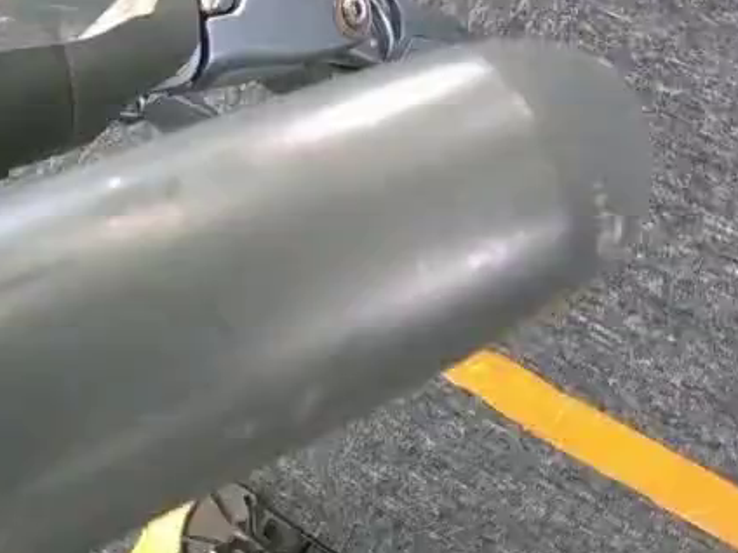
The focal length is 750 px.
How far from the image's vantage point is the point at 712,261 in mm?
182

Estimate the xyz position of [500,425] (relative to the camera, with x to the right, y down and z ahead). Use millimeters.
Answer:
(33, 38, 192)

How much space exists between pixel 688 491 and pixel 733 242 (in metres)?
0.061

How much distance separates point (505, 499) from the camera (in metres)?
0.192

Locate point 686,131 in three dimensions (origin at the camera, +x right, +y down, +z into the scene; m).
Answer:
(0.076, -0.035, 0.183)

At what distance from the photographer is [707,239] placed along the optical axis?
182 millimetres

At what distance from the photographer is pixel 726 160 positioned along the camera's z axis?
0.181 m

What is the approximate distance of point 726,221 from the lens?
18.1 cm

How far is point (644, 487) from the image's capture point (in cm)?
18.5

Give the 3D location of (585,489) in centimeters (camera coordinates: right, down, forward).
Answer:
(5.4, 5.3, 18.8)

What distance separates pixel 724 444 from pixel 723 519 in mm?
18

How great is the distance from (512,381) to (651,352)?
1.34 inches

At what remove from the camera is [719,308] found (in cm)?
18.2

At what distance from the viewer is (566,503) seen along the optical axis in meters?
0.189

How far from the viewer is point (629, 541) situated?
186 mm
